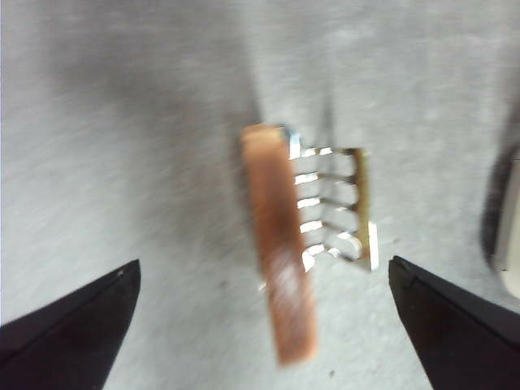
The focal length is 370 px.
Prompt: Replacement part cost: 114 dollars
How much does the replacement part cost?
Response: The replacement part costs 114 dollars.

Prompt: Along the approach direction, how far is the point at <280, 243> past the fingertips (inches)?
Response: 0.8

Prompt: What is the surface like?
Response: Grey, with soft shiny patches

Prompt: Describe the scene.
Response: A long reddish-brown strip lies on a grey surface, next to a small rack-like piece with several thin shiny bars. Two dark gripper fingers reach in from the lower corners, and part of a pale object with a dark edge shows at the right. The picture is somewhat blurry.

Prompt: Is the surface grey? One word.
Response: Yes

